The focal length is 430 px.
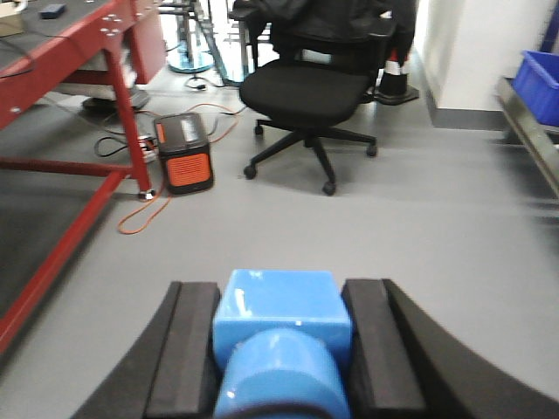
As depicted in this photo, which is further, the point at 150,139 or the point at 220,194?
the point at 150,139

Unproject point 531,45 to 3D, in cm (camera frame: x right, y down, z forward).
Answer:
(113.5, -67.3, 196.6)

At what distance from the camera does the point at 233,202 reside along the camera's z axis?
184.8 cm

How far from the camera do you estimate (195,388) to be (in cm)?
7.8

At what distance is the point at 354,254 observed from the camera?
161.2cm

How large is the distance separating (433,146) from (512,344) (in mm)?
1101

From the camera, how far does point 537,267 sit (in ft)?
5.100

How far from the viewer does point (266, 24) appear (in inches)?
75.43

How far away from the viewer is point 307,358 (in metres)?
0.087

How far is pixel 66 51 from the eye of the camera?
1233 mm

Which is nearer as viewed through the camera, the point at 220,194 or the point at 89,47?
the point at 89,47

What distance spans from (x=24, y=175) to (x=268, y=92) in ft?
3.987

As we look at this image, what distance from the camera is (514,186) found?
1.911m

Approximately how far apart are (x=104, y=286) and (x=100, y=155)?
83.5cm

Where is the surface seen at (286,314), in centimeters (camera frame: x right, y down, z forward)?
(0.2, 2.6, 9.6)

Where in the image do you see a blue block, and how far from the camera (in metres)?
[279,336], 0.091 metres

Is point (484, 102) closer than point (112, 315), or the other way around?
point (112, 315)

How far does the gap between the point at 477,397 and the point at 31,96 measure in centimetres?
125.4
